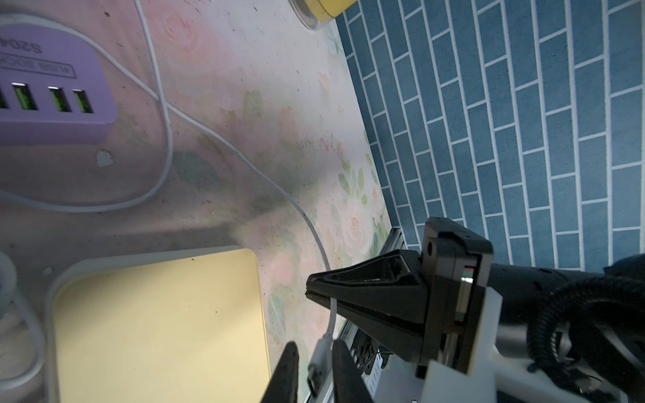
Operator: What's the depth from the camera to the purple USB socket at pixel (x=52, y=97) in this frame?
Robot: It's 12.2 cm away.
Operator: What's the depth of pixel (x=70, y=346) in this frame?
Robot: Looks like 11.0 cm.
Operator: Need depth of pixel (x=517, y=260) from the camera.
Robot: Roughly 56.1 cm from the viewpoint.
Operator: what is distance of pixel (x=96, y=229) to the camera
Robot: Approximately 14.8 cm.
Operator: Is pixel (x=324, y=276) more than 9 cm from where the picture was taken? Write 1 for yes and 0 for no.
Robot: 1
